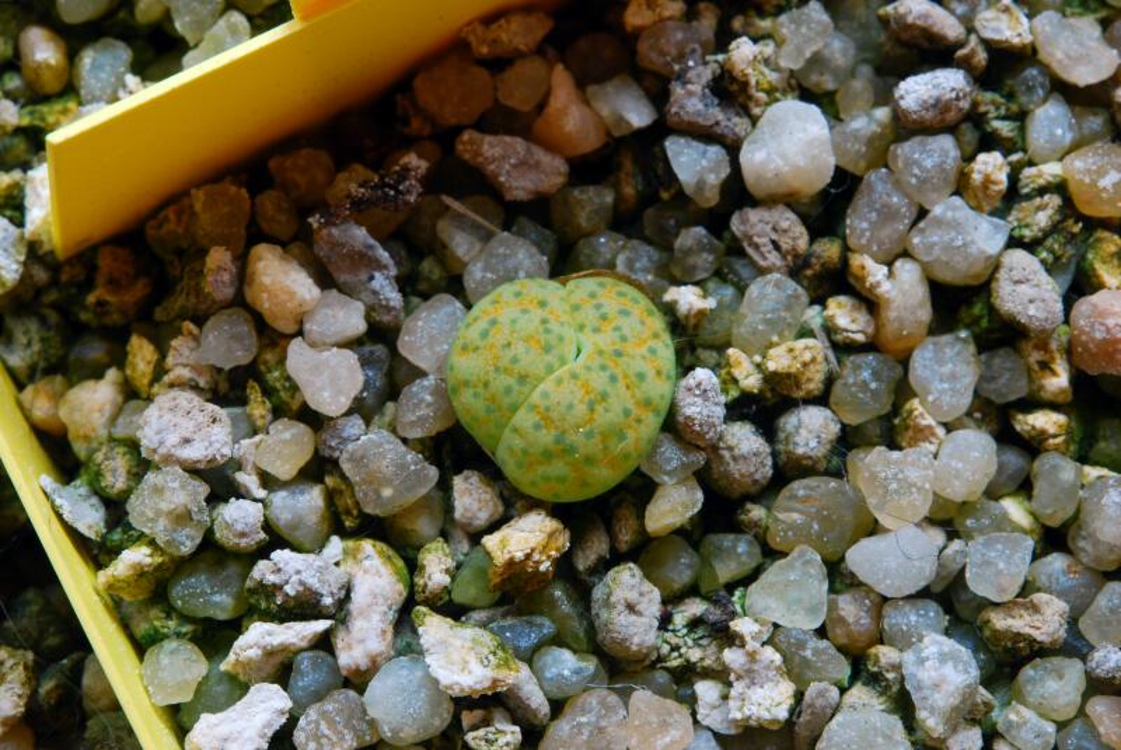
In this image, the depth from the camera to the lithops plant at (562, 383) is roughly 11.8 cm.
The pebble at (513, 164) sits 12.8 cm from the camera.
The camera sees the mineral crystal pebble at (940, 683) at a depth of 11.7 cm.
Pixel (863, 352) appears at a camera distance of 12.6 cm.
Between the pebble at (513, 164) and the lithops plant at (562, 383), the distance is 1.9 cm.
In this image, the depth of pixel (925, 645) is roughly 11.8 cm.
